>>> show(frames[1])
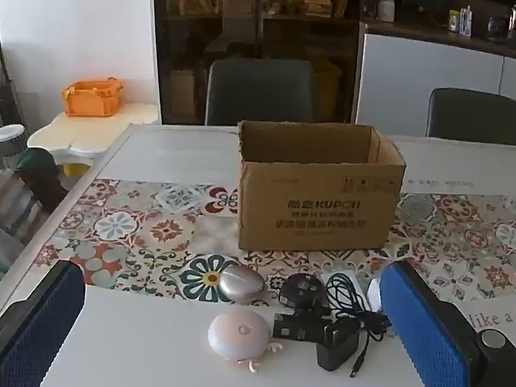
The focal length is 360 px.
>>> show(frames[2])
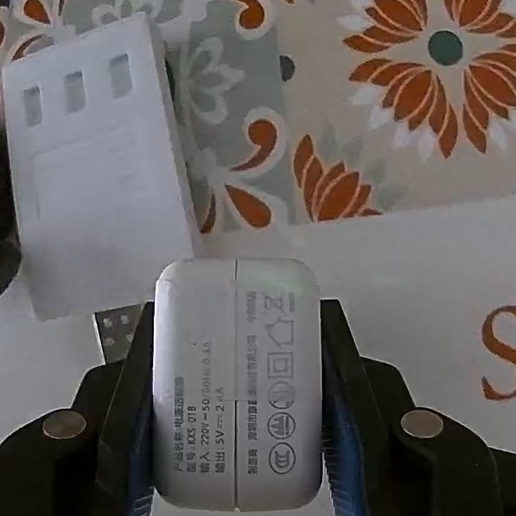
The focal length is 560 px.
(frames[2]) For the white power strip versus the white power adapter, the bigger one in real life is the white power strip.
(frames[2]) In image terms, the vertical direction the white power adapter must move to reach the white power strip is up.
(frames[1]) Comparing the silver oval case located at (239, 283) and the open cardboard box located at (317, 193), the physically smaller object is the silver oval case.
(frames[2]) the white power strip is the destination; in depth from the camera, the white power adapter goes farther
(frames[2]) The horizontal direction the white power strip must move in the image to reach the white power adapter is right.
